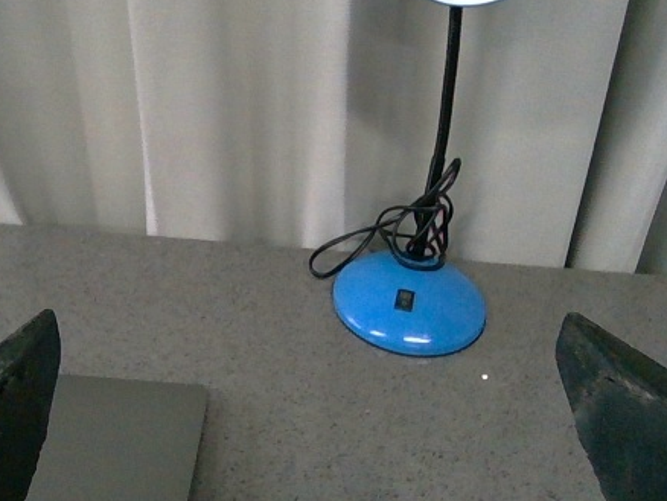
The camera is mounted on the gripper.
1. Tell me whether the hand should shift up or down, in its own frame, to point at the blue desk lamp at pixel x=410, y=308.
down
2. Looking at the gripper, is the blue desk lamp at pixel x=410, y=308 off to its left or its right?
right
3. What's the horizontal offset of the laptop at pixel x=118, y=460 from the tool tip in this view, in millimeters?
96 left
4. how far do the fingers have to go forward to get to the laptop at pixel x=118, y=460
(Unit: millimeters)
185
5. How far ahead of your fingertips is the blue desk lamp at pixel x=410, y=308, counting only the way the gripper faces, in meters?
0.321
